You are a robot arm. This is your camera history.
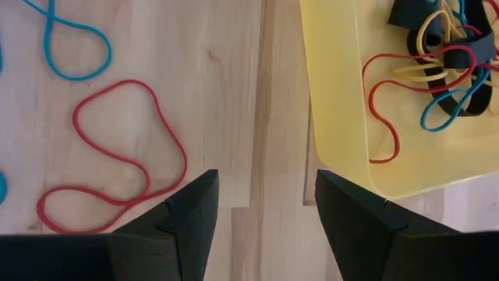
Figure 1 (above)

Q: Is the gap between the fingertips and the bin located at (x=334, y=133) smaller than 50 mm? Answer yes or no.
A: no
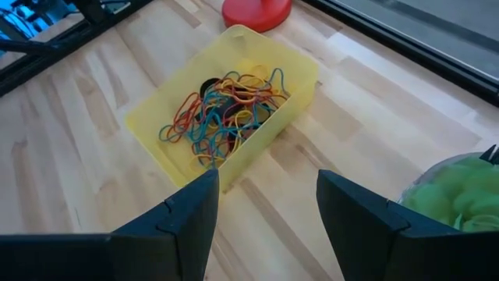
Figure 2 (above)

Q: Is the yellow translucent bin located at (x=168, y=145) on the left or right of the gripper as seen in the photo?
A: left
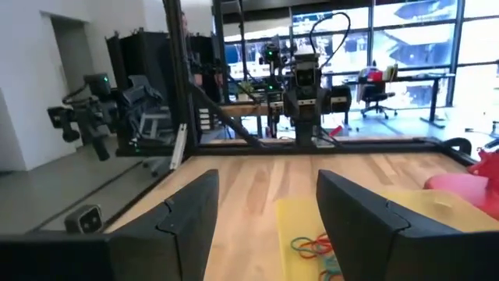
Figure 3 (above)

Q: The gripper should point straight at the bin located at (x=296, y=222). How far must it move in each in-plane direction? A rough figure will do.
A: right 64 mm / down 201 mm
